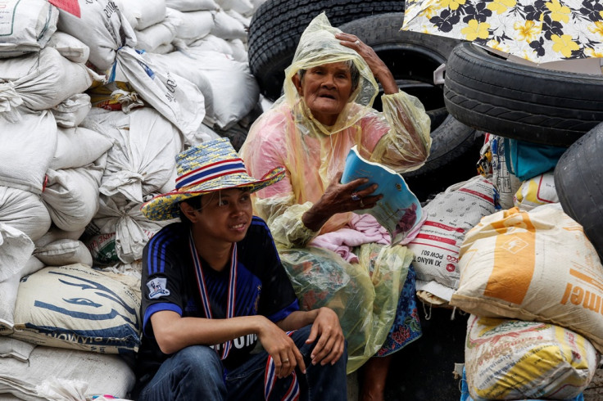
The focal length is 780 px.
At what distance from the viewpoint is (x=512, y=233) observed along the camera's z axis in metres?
2.69

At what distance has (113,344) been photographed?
3.03 metres

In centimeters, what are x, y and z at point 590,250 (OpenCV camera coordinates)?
(100, 17, 268)

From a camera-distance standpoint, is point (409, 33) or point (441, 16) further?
point (409, 33)

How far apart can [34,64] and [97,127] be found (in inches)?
20.7

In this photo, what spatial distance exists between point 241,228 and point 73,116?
1083 mm

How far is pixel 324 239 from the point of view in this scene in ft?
11.8

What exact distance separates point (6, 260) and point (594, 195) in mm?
2190

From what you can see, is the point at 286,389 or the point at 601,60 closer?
the point at 286,389

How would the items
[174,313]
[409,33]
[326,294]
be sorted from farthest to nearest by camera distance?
[409,33]
[326,294]
[174,313]

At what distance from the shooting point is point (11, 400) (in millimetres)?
2896

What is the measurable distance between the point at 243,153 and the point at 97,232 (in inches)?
31.2

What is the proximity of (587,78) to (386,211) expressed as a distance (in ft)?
3.25

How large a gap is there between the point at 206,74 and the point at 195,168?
2.46m

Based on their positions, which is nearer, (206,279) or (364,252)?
(206,279)

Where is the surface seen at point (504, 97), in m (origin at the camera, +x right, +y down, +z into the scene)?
(0.86, -0.44, 3.29)

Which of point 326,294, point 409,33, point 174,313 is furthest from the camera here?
point 409,33

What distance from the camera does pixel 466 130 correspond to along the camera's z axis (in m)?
4.48

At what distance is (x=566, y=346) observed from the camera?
245cm

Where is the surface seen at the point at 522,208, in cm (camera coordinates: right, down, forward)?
(95, 3, 336)

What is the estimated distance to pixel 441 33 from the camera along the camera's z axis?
11.5 ft

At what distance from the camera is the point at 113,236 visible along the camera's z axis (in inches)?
142

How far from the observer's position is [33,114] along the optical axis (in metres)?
3.30
